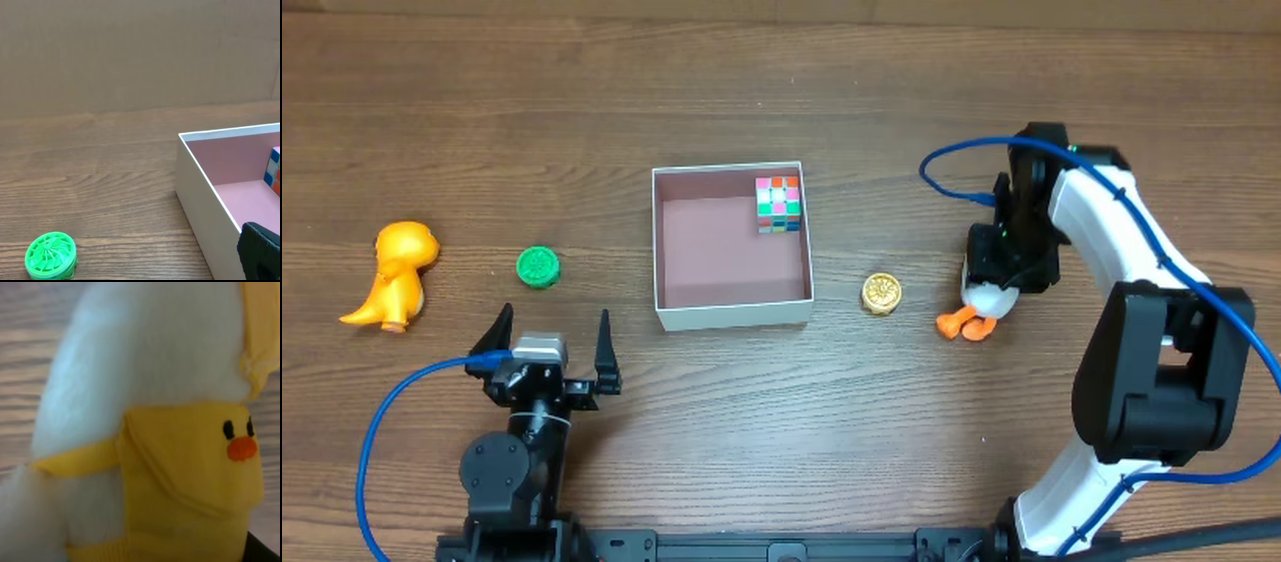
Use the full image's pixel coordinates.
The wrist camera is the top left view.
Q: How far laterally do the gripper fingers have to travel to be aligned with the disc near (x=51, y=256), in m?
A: From here, 0.064 meters left.
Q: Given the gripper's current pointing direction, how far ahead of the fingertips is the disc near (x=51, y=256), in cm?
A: 10.1 centimeters.
